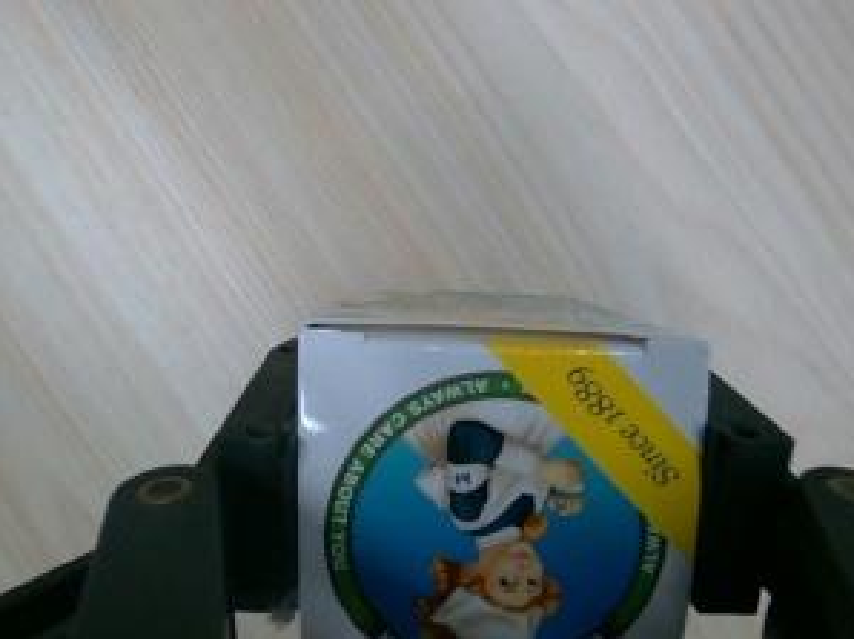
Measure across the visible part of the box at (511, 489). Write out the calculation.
True span ≈ 4.7 cm
Opposite edges: (299, 489), (697, 489)
Span in the image = 697 - 299 = 398 px
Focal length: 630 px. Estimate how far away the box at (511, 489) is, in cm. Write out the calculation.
Depth = focal length × true span / span in the image = 630 × 4.7 / 398 = 7.4 cm
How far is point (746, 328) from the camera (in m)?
0.184
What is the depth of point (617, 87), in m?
0.179
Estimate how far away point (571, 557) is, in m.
0.073
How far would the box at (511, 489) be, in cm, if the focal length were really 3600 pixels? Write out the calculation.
Depth = focal length × true span / span in the image = 3600 × 4.7 / 398 = 42.5 cm
